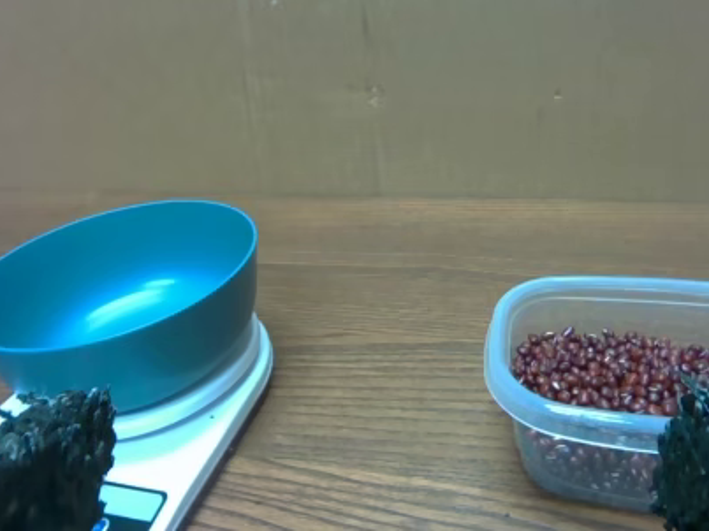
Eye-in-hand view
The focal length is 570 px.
Estimate the straight-line distance from the gripper tips to the white scale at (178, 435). [centimetres]

Approx. 26.6 centimeters

The deep blue bowl at (111, 305): still ahead of the fingertips after they advance 14 centimeters in the direction they face?

Yes

Is the deep blue bowl at (111, 305) further left than the gripper is?

Yes

